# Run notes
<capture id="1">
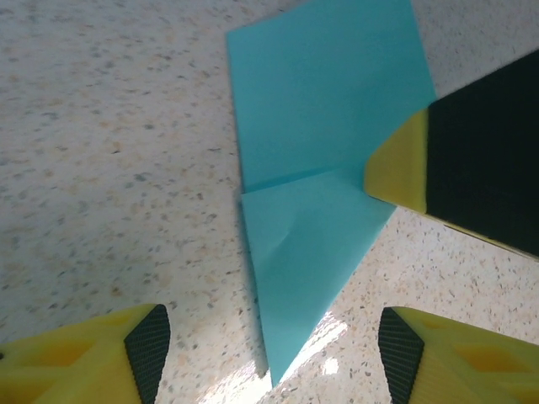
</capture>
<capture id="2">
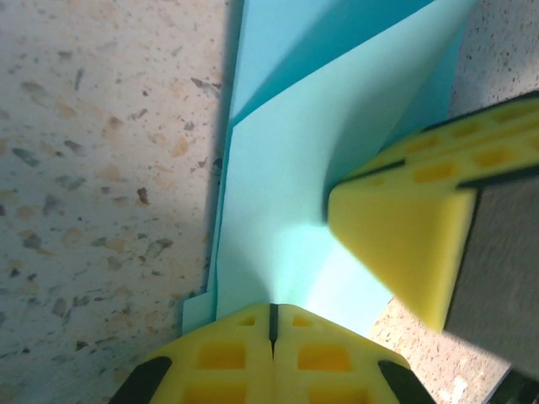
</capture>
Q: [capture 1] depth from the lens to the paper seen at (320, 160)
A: 0.183 m
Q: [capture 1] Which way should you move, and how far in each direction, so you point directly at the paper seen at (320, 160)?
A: 0.025 m to the right, then 0.010 m up
